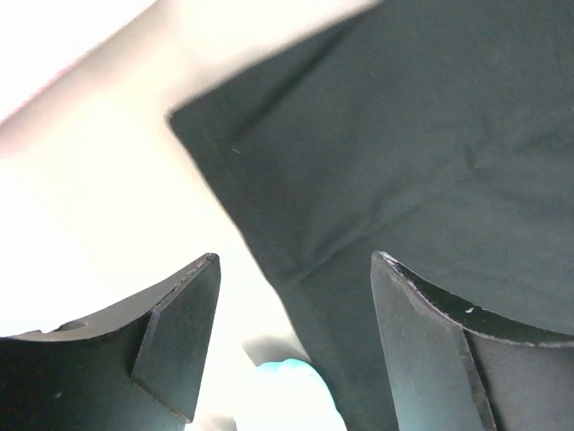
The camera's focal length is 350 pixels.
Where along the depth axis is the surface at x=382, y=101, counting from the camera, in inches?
9.0 inches

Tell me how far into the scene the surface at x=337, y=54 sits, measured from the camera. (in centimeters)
22.6 centimeters

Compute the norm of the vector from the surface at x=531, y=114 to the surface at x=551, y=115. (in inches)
0.4 inches

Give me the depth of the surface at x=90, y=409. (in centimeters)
6.2 centimeters

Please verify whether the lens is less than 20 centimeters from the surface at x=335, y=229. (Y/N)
N

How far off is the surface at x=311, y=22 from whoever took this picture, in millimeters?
225 millimeters

